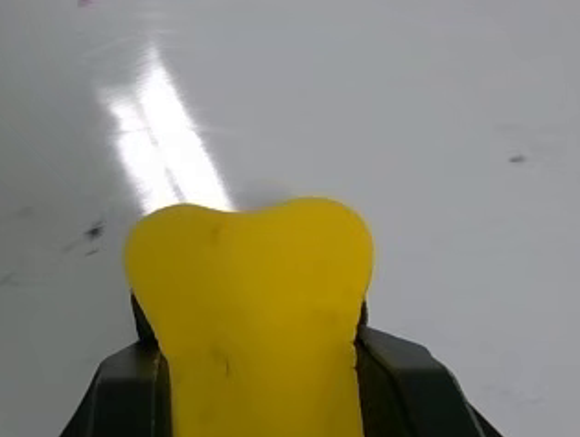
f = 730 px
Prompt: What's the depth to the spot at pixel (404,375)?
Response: Approximately 8.2 cm.

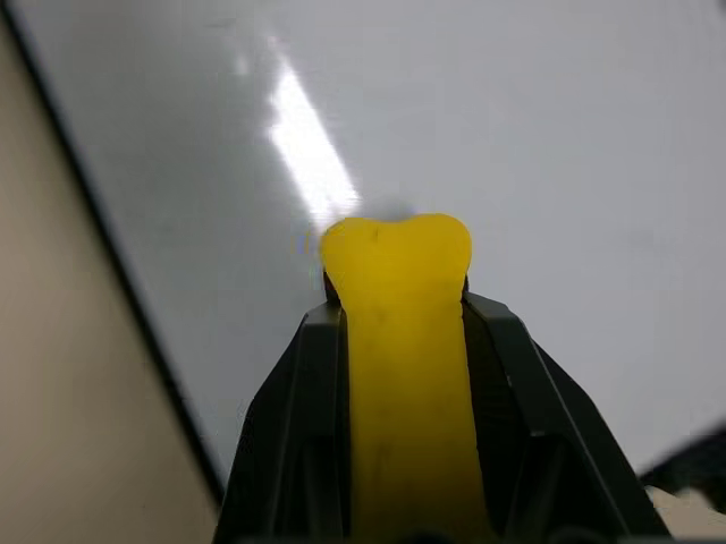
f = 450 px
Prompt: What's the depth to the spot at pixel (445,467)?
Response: Approximately 7.5 cm.

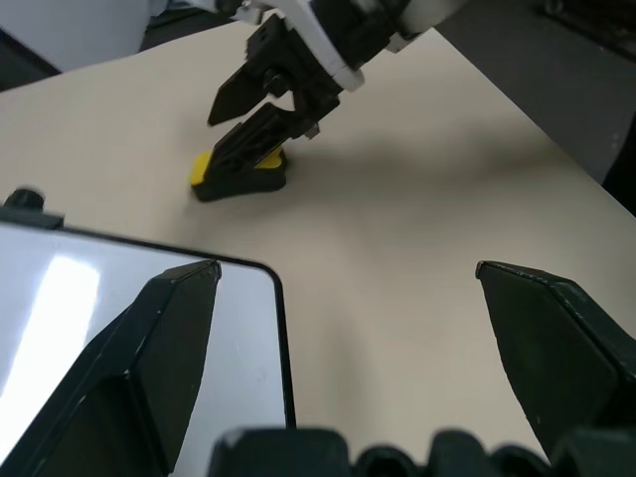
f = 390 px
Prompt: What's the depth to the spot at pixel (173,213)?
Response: Approximately 29.1 cm.

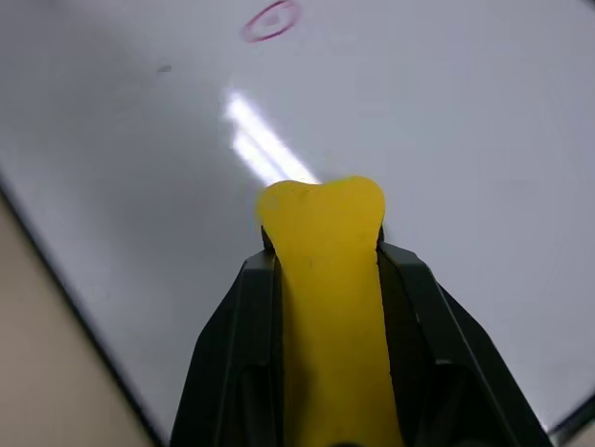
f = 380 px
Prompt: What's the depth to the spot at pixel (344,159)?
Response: Approximately 13.2 cm.

